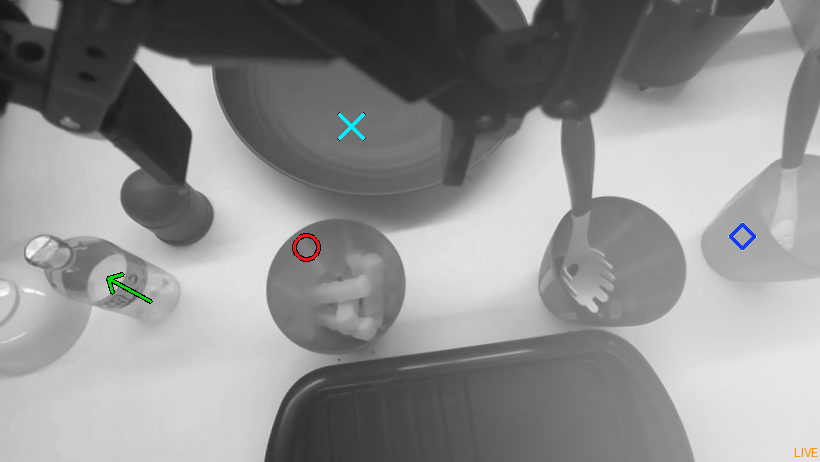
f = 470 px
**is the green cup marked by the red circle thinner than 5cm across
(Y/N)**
N

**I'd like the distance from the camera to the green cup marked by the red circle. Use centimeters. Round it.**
29cm

